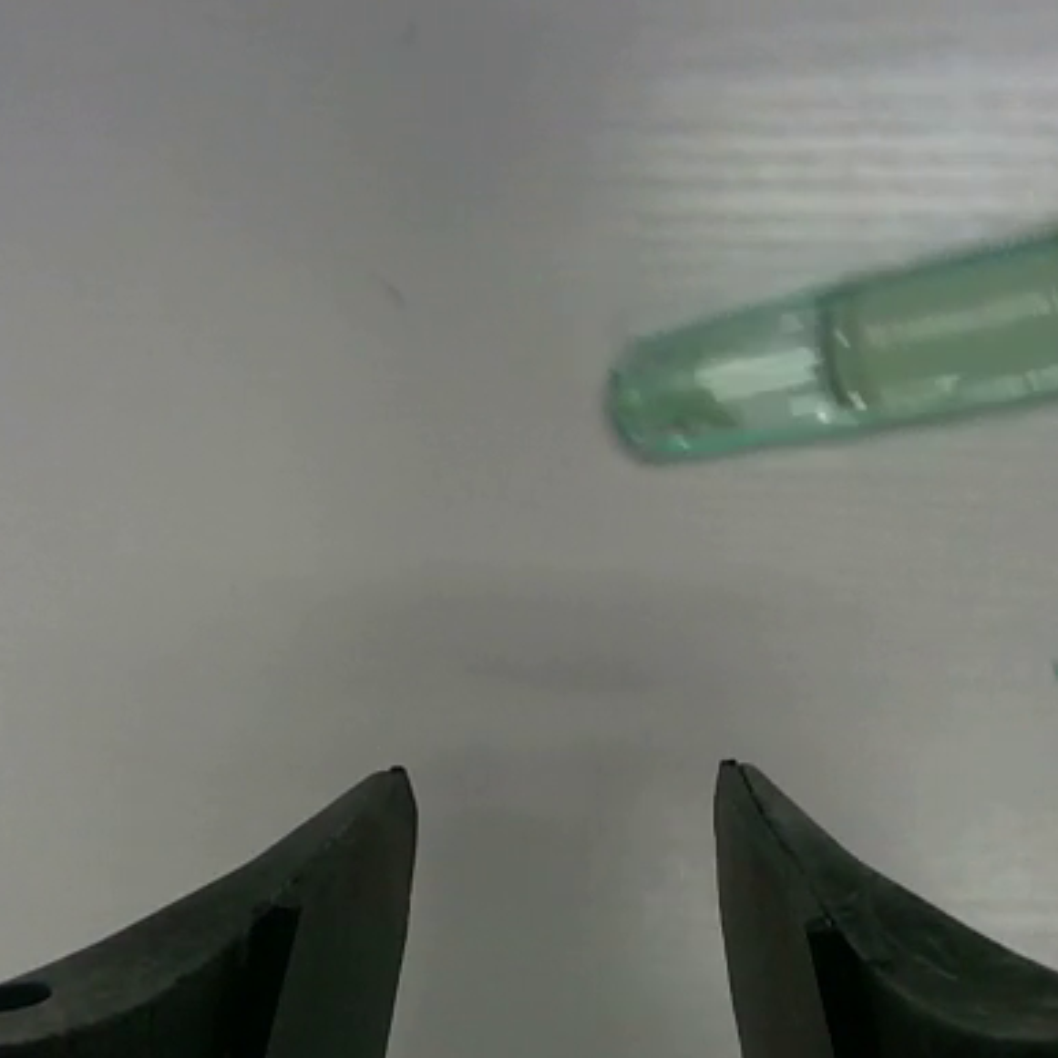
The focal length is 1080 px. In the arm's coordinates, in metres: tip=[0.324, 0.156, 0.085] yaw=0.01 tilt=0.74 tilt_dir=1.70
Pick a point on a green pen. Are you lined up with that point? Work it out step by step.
Green pen: at (1023, 321)
Where the gripper would land if it went straight down: (611, 703)
Error right in the picture ≈ 0.073 m
Error up in the picture ≈ 0.068 m
Picture right, in the arm's axes = (cos(yaw), sin(yaw)) = (cos(0.01), sin(0.01)) = (1.000, 0.010)
Picture up, in the arm's axes = (-sin(yaw), cos(yaw)) = (-0.010, 1.000)
Move = error right × picture right + error up × picture up = 0.073 × (1.000, 0.010) + 0.068 × (-0.010, 1.000) = (0.072, 0.069) m
Goal = tip + move = (0.324, 0.156) + (0.072, 0.069) = (0.396, 0.225) m
Distance to move = √(0.072² + 0.069²) = 0.100 m
Lined up (within 0.02 m)? 0.100 ≥ 0.02, so no
